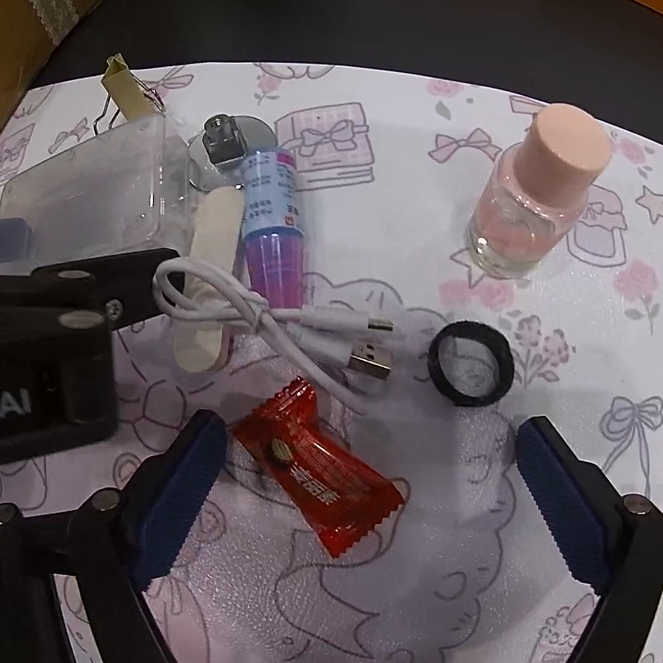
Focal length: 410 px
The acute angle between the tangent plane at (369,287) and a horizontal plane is 0 degrees.
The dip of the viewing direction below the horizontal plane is 76 degrees.
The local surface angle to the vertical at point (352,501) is 79 degrees.
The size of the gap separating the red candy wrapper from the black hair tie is 1 inch.
